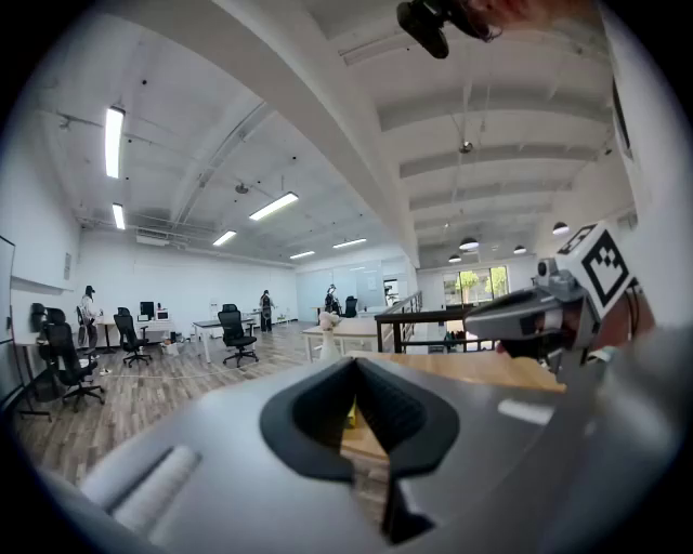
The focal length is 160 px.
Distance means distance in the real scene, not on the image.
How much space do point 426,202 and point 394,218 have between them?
111.03 inches

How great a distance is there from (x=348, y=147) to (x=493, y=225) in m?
6.808

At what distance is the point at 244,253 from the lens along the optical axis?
5315 millimetres

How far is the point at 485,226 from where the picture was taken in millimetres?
5028

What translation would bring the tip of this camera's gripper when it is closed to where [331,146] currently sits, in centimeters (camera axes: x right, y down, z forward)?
(-13.5, -93.6, 82.4)

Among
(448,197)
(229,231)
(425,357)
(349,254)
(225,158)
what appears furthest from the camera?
(349,254)

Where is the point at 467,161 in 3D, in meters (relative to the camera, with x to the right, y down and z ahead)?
(2.434, -2.406, 2.567)

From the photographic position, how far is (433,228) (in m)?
5.437

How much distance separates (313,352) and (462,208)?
575.2 centimetres

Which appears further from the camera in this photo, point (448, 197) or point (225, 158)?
point (448, 197)

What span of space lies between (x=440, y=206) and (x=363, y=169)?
13.717ft

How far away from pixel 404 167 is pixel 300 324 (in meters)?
6.282

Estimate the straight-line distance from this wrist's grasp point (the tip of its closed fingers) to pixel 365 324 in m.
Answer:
2.251

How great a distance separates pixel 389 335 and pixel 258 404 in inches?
65.40

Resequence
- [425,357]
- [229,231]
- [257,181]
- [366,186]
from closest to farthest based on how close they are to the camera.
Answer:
[425,357]
[366,186]
[257,181]
[229,231]

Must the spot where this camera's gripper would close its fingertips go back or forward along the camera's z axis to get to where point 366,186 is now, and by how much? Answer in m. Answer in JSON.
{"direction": "forward", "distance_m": 1.316}

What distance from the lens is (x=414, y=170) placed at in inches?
119.37

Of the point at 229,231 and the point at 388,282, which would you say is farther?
the point at 388,282

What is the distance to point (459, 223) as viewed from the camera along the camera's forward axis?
485.8 cm

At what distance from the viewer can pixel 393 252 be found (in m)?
5.806

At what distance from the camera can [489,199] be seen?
148.47 inches

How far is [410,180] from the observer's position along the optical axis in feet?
11.224

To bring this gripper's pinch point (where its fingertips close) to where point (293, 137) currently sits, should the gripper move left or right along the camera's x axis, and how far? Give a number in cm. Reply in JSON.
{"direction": "left", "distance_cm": 92.9}

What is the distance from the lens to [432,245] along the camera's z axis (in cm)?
564.4

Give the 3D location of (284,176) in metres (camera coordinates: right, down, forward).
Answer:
(-1.406, -2.116, 3.015)

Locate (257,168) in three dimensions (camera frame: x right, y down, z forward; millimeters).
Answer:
(-1815, -2110, 2583)

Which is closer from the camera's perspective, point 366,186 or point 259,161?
point 366,186
